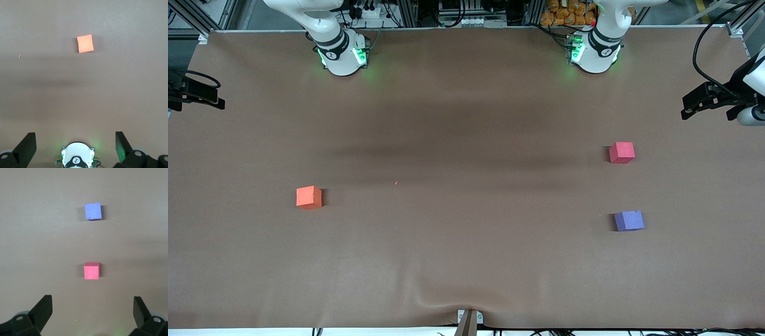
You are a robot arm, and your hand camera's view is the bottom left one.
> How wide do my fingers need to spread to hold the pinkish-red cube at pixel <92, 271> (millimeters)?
64 mm
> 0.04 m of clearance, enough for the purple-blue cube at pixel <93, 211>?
nope
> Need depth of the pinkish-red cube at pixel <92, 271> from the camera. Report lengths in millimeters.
585 mm
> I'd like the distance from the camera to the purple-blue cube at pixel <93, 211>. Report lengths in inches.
21.2 in
